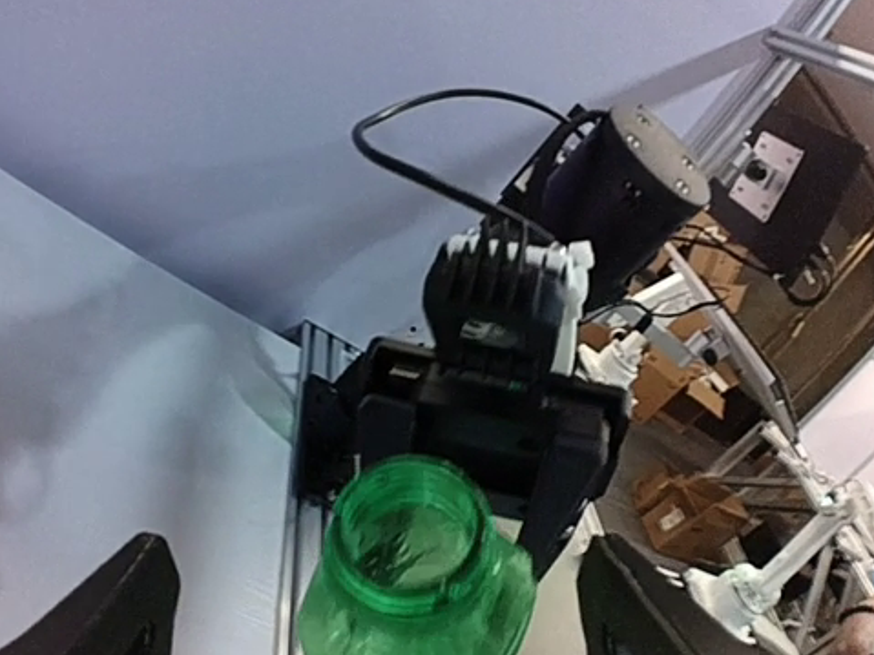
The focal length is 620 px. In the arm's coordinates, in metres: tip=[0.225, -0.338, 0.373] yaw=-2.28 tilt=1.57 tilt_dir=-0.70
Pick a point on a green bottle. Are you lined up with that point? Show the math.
Green bottle: pixel (418, 606)
Going straight down, the gripper lands at: (377, 573)
Error right in the picture ≈ 0.004 m
Error up in the picture ≈ -0.007 m
Picture right, in the arm's axes = (cos(yaw), sin(yaw)) = (cos(-2.28), sin(-2.28)) = (-0.651, -0.759)
Picture up, in the arm's axes = (-sin(yaw), cos(yaw)) = (0.759, -0.651)
Move = error right × picture right + error up × picture up = 0.004 × (-0.651, -0.759) + (-0.007) × (0.759, -0.651) = (-0.008, 0.002) m
Target = tip + move = (0.225, -0.338) + (-0.008, 0.002) = (0.217, -0.336) m
Distance to move = √((-0.008)² + 0.002²) = 0.008 m
Lined up (within 0.02 m)? 0.008 < 0.02, so yes
